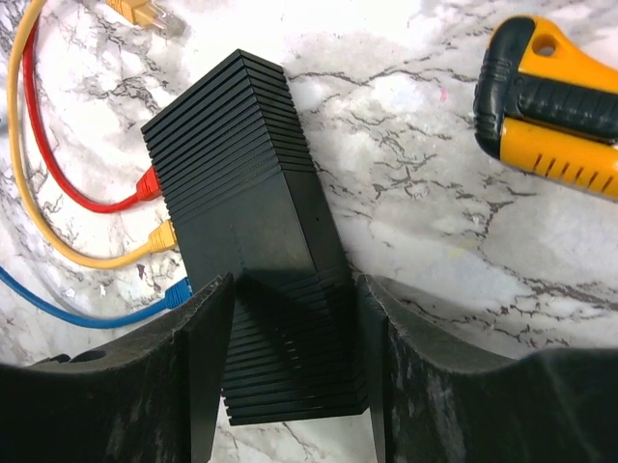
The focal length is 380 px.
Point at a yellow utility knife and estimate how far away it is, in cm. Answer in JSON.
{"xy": [546, 98], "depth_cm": 10.0}
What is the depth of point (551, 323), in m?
0.120
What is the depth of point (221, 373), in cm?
11.8
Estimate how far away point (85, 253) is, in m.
0.256
